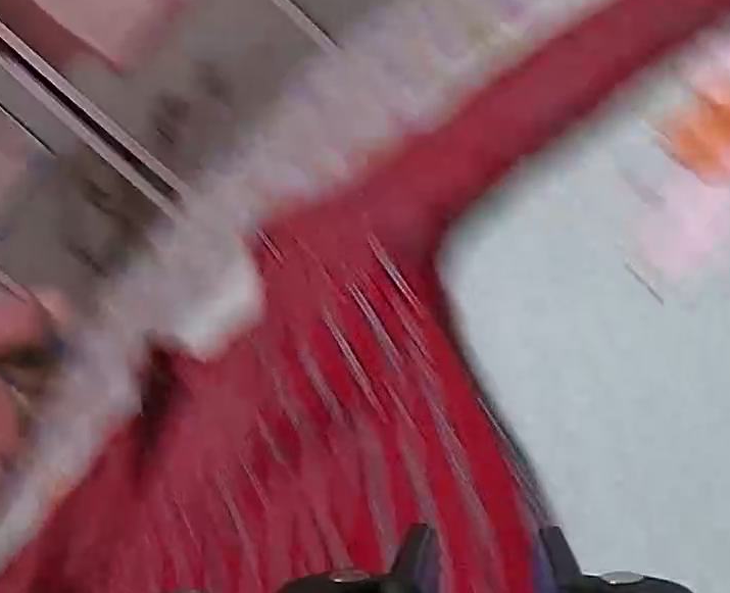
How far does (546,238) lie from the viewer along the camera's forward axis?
1.266 feet

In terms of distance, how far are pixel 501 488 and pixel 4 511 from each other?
1.199 m

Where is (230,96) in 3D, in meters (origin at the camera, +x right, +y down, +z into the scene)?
(-0.423, -0.612, 2.259)

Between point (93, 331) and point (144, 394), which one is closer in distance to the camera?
point (144, 394)

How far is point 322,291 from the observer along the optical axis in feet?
1.837

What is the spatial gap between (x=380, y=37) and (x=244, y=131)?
4.077 ft

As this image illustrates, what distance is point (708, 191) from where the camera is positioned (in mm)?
305

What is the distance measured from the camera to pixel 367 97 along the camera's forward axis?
0.926 metres

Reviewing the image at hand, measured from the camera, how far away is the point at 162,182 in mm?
2394

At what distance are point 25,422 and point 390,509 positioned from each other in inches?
49.33

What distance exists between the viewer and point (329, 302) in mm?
535

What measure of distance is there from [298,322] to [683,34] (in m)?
0.334

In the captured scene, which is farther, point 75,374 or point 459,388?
point 75,374

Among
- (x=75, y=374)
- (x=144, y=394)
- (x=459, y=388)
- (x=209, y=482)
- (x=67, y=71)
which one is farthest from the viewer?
(x=67, y=71)

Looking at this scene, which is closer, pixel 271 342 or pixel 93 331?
pixel 271 342

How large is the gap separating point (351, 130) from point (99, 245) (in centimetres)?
187.8

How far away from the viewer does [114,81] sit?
2.222 metres

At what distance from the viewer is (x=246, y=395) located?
562 mm

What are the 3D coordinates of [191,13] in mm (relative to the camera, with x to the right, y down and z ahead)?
(-537, -841, 2126)

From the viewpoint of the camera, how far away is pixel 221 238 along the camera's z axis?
40.90 inches

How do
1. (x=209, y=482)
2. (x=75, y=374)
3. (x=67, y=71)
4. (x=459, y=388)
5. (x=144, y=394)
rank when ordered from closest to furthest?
(x=459, y=388)
(x=209, y=482)
(x=144, y=394)
(x=75, y=374)
(x=67, y=71)

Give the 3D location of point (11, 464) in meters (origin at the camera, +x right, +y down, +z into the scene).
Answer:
(-0.668, 0.292, 1.284)

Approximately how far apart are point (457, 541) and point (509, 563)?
0.106 ft
